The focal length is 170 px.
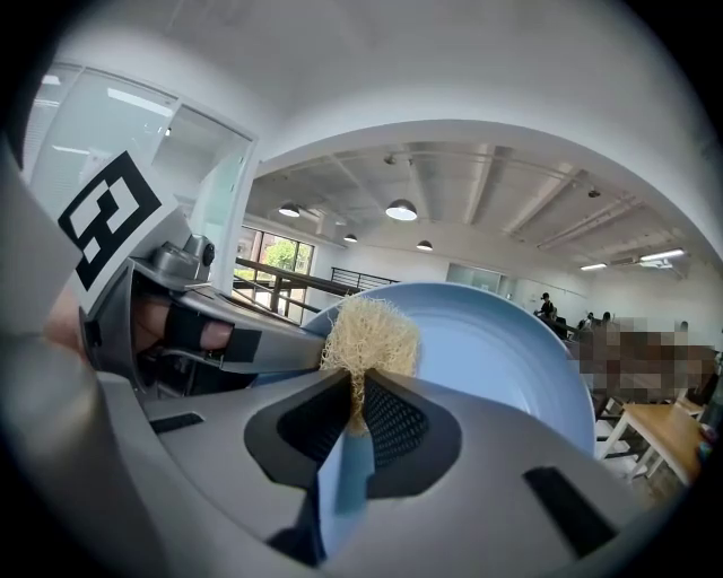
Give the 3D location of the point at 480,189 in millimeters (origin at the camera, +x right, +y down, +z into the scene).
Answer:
(2768, -2269, 3184)

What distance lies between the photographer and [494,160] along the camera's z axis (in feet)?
7.636

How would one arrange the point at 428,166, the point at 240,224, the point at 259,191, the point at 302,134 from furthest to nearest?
the point at 259,191, the point at 428,166, the point at 240,224, the point at 302,134

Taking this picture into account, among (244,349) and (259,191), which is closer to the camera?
(244,349)

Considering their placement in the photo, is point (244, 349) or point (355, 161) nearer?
point (244, 349)

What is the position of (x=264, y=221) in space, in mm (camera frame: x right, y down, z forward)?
(-2829, -1882, 4412)

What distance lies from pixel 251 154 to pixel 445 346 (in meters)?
2.332

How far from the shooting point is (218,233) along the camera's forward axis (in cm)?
144.0

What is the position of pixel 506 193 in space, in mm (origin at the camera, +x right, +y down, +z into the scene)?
(3475, -2229, 3057)

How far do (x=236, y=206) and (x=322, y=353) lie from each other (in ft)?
6.749

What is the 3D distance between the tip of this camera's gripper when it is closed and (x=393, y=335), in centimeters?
3.5

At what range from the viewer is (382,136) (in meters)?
1.019

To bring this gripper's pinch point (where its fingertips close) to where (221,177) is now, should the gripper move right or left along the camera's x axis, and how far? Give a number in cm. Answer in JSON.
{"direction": "left", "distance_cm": 153.4}

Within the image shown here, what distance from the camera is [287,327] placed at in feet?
0.338

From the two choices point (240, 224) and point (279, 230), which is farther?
point (279, 230)

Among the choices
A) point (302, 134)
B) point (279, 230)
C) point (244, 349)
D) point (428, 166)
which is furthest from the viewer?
point (279, 230)

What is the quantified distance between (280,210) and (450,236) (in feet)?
17.932

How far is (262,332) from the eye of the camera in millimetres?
86

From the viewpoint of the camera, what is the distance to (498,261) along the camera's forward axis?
4.990 m

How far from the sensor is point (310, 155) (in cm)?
138.0

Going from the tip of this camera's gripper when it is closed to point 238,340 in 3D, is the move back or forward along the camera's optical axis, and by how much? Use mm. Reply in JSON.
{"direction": "back", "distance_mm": 30}

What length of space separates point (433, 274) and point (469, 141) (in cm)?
549.0

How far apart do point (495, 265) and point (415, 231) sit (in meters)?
3.144

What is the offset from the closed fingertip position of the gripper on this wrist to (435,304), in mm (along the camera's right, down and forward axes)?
(69, -38, 29)

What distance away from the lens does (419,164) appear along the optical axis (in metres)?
3.131

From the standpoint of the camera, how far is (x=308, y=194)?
4988 mm

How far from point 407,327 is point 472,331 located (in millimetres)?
62
